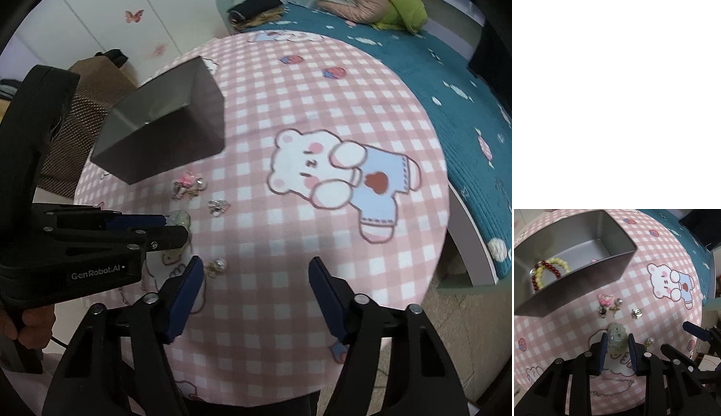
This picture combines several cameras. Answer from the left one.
- Compute the depth of the point at <218, 231> in camera coordinates.
- About 16.2 centimeters
- Say whether the point at <180, 301> is located less than 10 centimeters from the camera that shot this. Reply YES or NO.
- YES
- The point at <398, 154> — depth?
- About 13.8 centimeters
